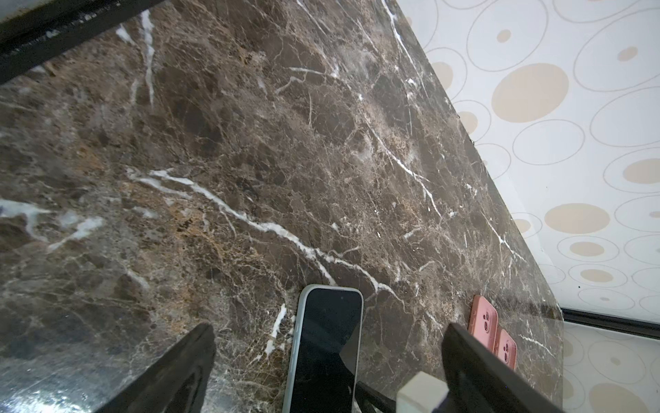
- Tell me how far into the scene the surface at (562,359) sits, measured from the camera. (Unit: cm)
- About 67.0 centimeters
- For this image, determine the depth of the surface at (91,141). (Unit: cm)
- About 14.9 centimeters
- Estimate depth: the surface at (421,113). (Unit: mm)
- About 379 millimeters
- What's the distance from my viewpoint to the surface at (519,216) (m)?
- About 0.611 meters
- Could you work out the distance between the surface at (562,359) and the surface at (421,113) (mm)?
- About 823 millimeters
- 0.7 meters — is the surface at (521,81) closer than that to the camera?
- Yes
